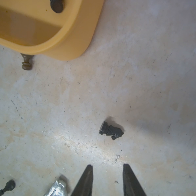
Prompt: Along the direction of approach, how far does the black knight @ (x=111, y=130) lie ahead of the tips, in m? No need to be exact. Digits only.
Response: 0.05

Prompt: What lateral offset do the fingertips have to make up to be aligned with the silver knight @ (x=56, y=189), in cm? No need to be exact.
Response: left by 8

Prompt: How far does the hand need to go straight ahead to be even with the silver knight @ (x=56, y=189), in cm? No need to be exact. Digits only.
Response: 3

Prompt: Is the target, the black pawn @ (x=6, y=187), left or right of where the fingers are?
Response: left

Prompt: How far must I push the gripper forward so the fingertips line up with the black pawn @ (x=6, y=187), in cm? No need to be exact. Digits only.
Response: 4

